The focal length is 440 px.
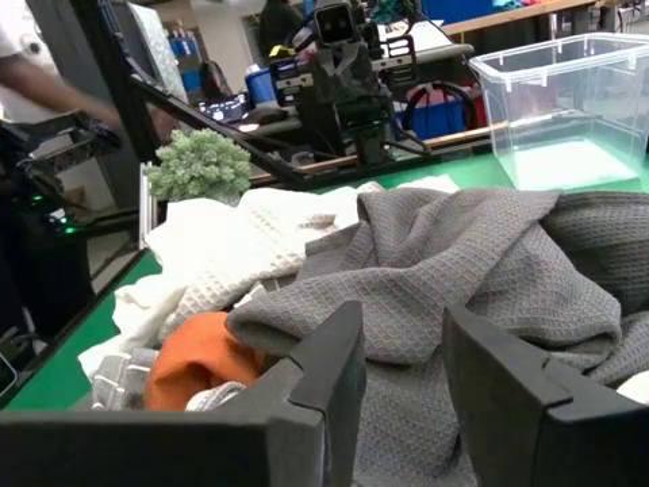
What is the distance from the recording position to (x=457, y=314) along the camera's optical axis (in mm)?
95

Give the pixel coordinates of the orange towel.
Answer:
(202,355)

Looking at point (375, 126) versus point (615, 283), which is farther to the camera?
point (375, 126)

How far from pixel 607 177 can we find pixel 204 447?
1.958 ft

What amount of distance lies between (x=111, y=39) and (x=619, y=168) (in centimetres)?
71.9

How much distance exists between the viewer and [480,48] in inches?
106.76

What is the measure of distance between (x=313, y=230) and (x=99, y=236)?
542 millimetres

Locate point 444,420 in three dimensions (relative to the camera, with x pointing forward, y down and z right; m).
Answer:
(0.176, 0.073, 0.050)

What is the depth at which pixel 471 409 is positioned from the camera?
0.082m

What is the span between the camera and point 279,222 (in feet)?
1.262

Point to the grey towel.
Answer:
[492, 271]

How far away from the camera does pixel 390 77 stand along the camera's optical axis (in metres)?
0.566

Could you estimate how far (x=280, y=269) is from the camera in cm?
34.5

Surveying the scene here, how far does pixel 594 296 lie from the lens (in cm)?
21.2

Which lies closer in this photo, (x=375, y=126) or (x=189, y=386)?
(x=189, y=386)

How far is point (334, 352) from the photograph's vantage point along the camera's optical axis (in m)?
0.076

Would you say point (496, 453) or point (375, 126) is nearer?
point (496, 453)

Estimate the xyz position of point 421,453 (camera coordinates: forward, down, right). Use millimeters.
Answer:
(169, 84, 39)

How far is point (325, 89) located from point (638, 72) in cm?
35.0
